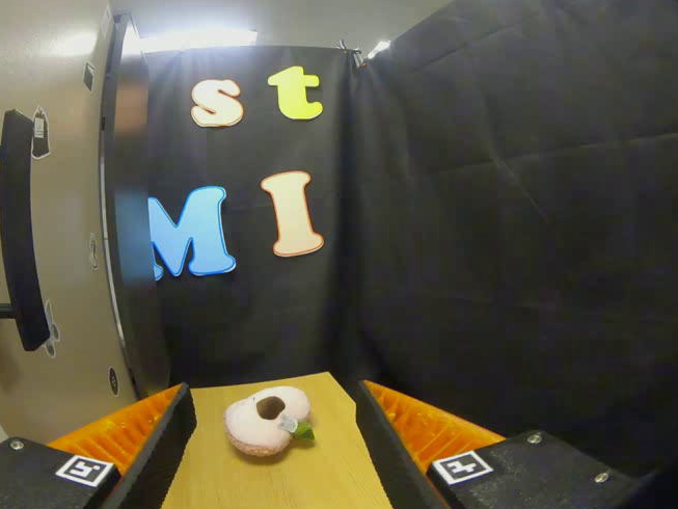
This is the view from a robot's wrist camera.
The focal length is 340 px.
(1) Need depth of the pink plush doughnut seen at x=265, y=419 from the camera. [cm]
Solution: 58.3
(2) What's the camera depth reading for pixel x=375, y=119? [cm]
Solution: 97.9
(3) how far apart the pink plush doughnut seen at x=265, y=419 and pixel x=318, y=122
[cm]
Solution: 100.1
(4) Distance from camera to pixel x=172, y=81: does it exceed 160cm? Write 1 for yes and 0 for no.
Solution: 0
